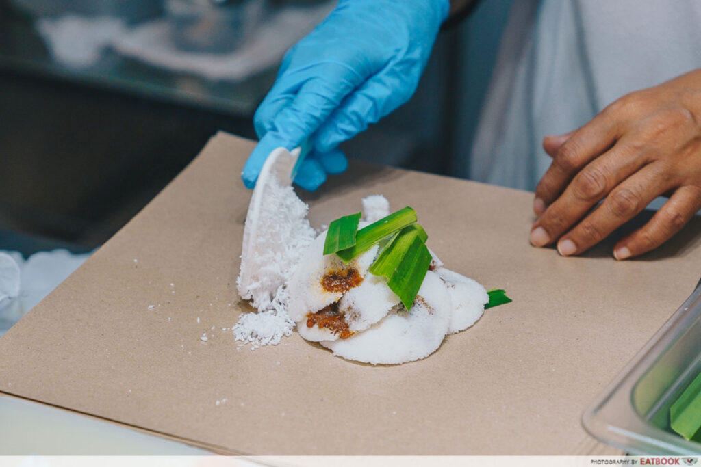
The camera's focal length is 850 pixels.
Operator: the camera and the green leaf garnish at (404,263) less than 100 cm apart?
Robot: yes
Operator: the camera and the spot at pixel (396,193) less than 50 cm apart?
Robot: no
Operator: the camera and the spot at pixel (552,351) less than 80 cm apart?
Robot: yes
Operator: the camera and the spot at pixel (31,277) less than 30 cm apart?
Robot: no
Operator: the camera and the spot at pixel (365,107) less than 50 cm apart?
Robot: no
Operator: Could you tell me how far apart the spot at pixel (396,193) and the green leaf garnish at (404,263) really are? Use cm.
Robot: 17.3
